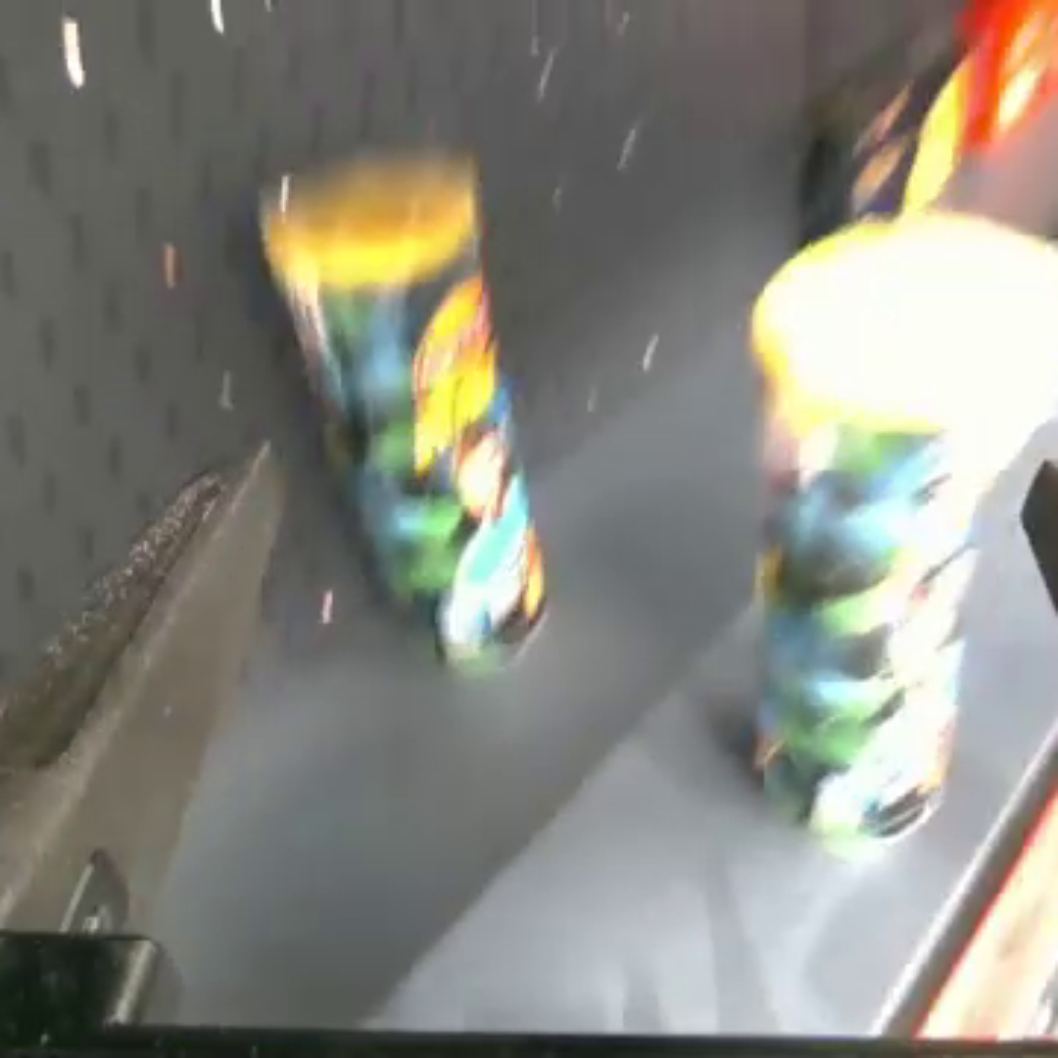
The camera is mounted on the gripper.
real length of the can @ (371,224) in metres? Roughly 0.215 metres
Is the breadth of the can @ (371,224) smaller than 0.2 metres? Yes
